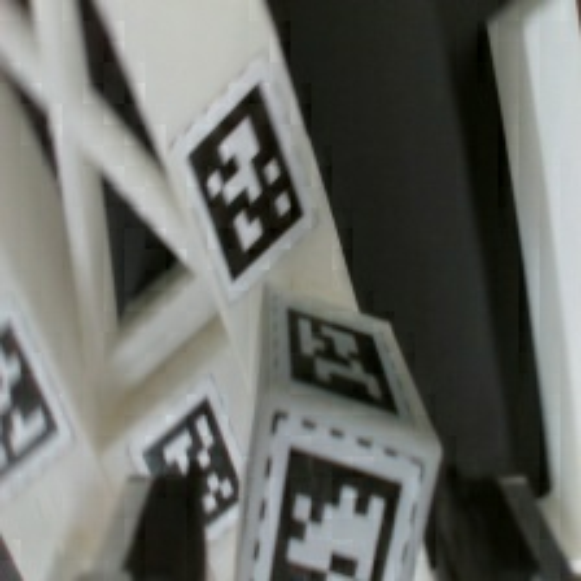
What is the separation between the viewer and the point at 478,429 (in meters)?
0.212

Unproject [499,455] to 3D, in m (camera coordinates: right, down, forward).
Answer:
(0.107, 0.050, 0.215)

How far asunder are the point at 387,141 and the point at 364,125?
1.2 centimetres

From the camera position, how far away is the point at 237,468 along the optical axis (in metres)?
0.136

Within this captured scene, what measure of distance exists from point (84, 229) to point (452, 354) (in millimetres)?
166

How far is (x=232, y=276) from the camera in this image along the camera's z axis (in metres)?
0.129

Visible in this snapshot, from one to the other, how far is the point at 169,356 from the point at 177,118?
0.046m

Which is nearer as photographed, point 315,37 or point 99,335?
point 99,335

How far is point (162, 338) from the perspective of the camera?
0.139 meters

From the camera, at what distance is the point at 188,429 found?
13.4cm

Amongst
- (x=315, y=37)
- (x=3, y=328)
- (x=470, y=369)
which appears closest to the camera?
(x=3, y=328)

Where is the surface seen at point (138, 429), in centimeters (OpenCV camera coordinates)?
(-5.1, 2.6, 13.4)

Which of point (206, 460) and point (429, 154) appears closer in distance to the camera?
point (206, 460)

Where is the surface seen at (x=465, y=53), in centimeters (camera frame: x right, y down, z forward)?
(7.4, -5.7, 17.9)

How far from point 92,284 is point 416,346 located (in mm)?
145

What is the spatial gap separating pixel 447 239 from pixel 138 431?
5.59 inches

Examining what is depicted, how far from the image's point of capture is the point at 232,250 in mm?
128

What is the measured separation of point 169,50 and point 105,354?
0.063m

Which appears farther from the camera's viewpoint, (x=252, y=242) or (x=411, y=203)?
(x=411, y=203)

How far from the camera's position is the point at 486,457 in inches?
8.47

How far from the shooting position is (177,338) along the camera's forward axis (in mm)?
139

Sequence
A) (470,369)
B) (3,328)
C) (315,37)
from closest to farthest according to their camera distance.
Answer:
(3,328) → (315,37) → (470,369)

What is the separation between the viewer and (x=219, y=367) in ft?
0.431
